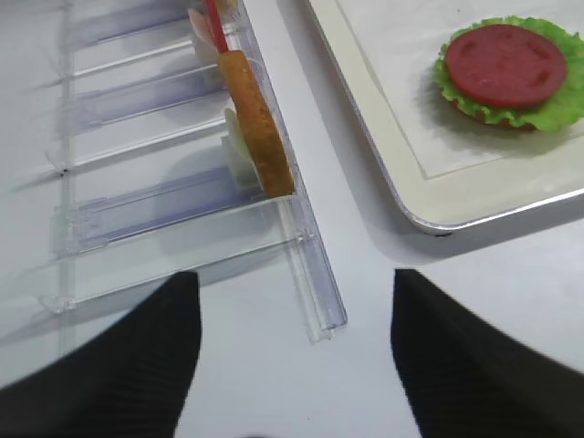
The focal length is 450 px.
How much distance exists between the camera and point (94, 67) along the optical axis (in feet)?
1.392

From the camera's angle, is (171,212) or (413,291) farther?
(171,212)

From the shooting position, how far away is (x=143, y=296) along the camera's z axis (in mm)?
300

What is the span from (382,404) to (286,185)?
13.7cm

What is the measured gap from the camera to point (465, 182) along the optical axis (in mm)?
313

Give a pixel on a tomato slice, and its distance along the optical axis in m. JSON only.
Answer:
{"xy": [506, 66], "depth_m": 0.325}

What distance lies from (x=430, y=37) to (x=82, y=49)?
327 millimetres

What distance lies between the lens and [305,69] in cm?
39.2

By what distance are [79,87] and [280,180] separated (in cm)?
25.1

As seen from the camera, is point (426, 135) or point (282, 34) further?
point (282, 34)

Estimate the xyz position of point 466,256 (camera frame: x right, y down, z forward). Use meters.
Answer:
(0.112, 0.038, 0.289)

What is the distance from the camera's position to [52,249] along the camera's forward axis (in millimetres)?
327

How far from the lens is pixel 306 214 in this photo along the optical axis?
12.52 inches

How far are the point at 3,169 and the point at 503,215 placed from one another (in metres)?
0.385

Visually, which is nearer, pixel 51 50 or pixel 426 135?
pixel 426 135

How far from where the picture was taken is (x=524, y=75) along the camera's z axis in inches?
12.55

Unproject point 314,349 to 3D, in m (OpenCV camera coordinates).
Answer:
(0.013, 0.091, 0.270)

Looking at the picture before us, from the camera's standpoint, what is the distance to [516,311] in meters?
0.269
